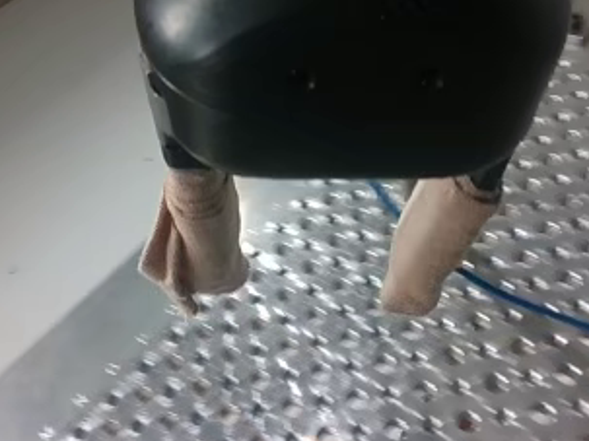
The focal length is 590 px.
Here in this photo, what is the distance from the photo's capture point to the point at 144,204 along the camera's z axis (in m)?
0.355

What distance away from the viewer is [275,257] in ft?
1.006

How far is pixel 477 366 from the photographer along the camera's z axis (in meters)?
0.247

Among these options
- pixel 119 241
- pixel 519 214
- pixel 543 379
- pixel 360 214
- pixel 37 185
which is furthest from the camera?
pixel 37 185

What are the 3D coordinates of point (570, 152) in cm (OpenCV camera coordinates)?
(14.1, -3.5, 30.6)

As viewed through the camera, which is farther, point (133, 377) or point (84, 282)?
point (84, 282)

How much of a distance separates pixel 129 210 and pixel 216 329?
0.109m

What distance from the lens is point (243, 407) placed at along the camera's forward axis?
25.9cm

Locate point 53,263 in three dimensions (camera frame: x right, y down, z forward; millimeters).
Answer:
(-140, 25, 342)

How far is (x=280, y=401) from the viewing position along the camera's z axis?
25.7cm

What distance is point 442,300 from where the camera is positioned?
269 millimetres

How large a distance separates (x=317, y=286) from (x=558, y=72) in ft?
0.623

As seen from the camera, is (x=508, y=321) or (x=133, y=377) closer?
(x=508, y=321)

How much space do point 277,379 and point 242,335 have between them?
0.030 m

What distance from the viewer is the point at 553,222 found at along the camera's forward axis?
28.2 centimetres

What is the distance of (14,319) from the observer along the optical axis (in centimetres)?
32.2

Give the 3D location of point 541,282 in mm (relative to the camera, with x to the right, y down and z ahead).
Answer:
(110, 28, 264)

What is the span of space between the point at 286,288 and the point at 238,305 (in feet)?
0.084

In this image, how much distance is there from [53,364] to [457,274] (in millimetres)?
204

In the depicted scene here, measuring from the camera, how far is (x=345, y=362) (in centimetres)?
26.1

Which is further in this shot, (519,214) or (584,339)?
(519,214)

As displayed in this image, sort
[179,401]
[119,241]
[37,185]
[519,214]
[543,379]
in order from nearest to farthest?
[543,379] < [179,401] < [519,214] < [119,241] < [37,185]

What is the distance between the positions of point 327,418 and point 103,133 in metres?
0.264
